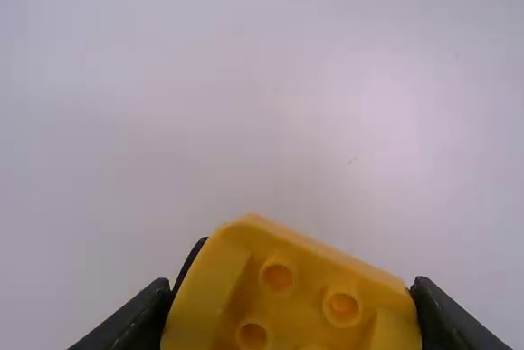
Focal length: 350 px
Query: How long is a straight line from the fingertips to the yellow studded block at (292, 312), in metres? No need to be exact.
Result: 0.01
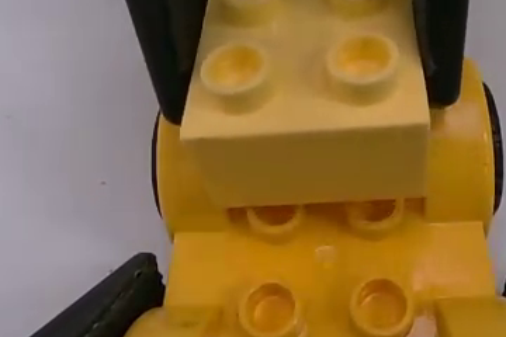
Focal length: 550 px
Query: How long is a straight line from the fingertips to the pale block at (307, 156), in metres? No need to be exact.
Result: 0.03
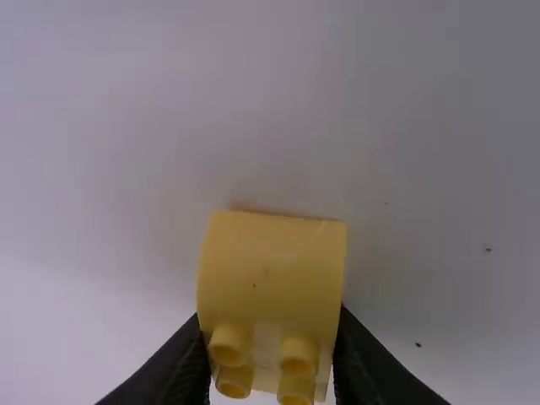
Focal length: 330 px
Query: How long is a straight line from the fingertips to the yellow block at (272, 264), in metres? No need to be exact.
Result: 0.03
